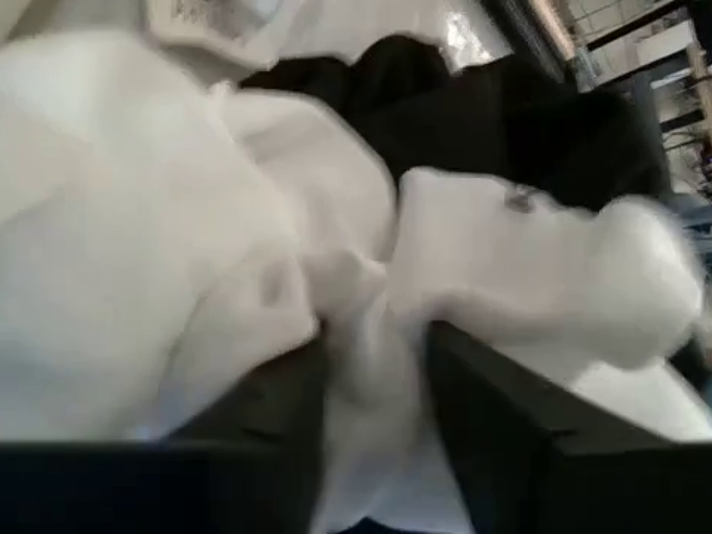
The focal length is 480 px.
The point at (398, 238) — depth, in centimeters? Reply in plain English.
The point at (398, 238) is at a depth of 10.9 centimeters.
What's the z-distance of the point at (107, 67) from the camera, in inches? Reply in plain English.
Seen from the camera, the point at (107, 67) lies at a depth of 3.6 inches.
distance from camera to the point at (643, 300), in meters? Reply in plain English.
From the viewpoint of this photo, the point at (643, 300) is 0.097 meters away.
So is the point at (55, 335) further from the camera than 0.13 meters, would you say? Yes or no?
no
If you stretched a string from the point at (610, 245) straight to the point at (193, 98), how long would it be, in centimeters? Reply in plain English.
A straight line from the point at (610, 245) to the point at (193, 98) would be 9.4 centimeters long.
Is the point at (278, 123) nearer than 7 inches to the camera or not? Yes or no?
yes
